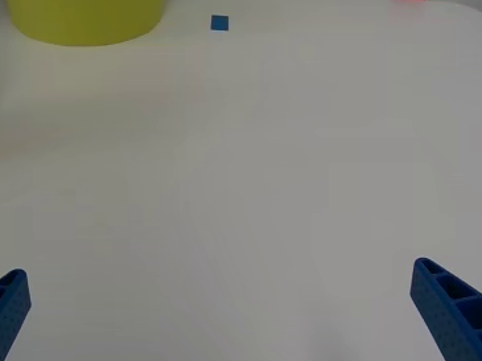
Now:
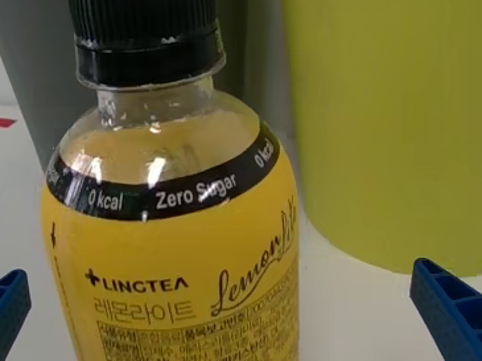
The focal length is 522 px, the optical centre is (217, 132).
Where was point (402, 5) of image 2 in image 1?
out of view
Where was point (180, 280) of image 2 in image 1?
out of view
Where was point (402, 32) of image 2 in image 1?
out of view
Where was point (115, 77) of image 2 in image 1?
moved
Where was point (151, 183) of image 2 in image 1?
out of view
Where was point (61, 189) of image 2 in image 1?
out of view
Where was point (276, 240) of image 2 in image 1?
out of view
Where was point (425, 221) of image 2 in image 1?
[74, 6]
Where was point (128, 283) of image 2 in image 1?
out of view
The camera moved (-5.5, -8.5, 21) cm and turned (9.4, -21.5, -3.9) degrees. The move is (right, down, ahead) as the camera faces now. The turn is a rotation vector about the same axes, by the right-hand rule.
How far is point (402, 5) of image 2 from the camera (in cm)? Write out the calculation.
Match in image 1: out of view, so can't triangulate
Depth ≈ 22.9 cm
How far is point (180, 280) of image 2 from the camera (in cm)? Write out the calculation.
Match in image 1: out of view, so can't triangulate
Depth ≈ 10.3 cm
